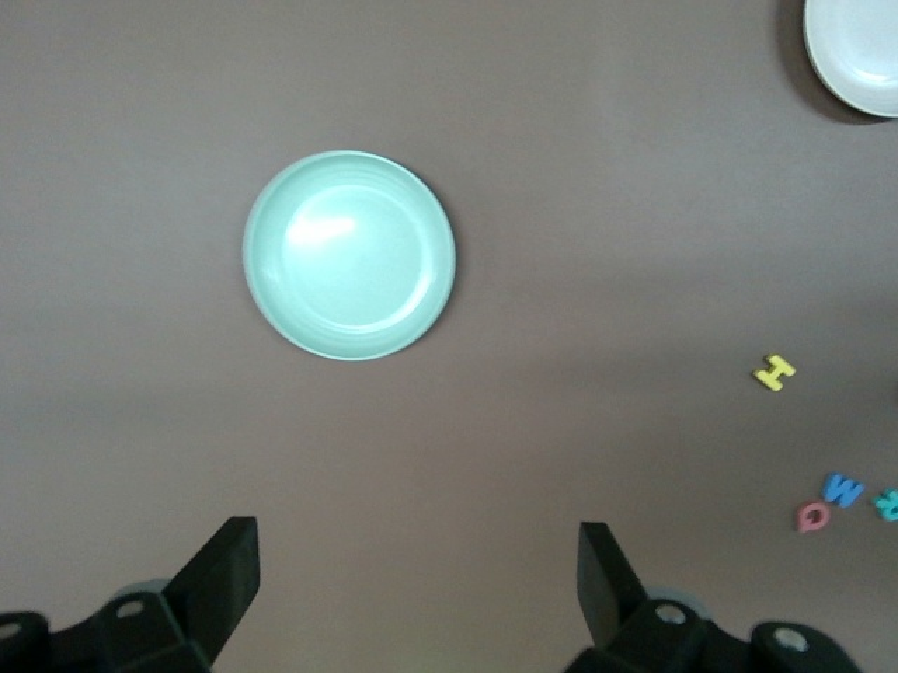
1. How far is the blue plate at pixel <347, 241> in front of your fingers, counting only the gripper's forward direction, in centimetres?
38.9
